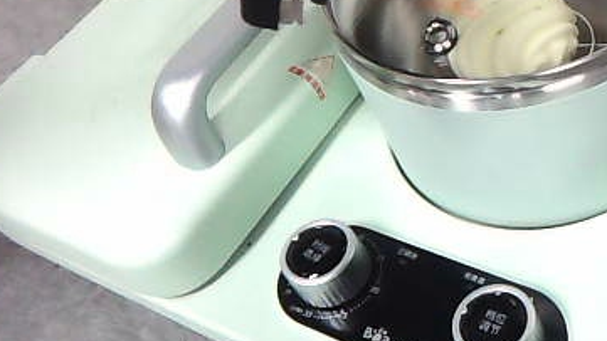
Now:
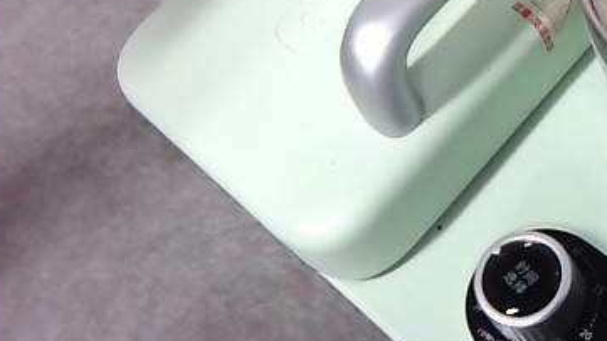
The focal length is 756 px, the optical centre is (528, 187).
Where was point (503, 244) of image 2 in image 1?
[300, 232]
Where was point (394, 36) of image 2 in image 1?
[193, 87]
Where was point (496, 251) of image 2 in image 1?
[295, 238]
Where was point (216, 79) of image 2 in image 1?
[40, 159]
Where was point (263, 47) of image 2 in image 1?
[81, 129]
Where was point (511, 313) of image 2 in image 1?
[313, 277]
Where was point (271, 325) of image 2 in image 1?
out of view
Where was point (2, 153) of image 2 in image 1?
out of view
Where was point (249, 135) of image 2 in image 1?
[75, 193]
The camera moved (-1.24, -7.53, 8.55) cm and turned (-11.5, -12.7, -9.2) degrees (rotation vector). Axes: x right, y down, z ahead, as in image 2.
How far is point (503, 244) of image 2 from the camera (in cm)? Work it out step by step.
Match in image 1: (300, 232)
Lens distortion: small
Without the rotation = (300, 232) rotated by (11.5, 12.7, 9.2) degrees = (480, 58)
Parallax in y = 58 - 244 = -186 px
Pixels from centre = 58 - 187 = -129 px
Depth = (focal length * move down - pixels from centre * move ahead) / parallax = (756 * (-7.53) - (-129) * 8.55) / (-186) = (-5692.68 - (-1102.95)) / (-186) = -4589.73 / (-186) = 24.7 cm
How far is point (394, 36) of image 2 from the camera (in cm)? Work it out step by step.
Match in image 1: (193, 87)
Lens distortion: small
Without the rotation = (193, 87) rotated by (11.5, 12.7, 9.2) degrees = (398, -101)
Parallax in y = -101 - 36 = -137 px
Pixels from centre = -101 - 187 = -288 px
Depth = (focal length * move down - pixels from centre * move ahead) / parallax = (756 * (-7.53) - (-288) * 8.55) / (-137) = (-5692.68 - (-2462.4)) / (-137) = -3230.28 / (-137) = 23.6 cm
